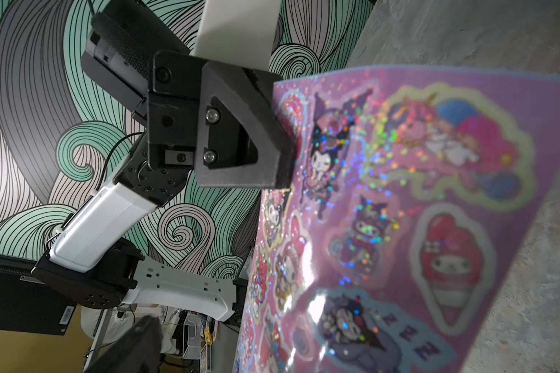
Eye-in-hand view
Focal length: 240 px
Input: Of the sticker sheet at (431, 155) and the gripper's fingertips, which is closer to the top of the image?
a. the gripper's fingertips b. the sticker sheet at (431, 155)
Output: b.
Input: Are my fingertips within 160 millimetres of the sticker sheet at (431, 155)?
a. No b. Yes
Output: b.
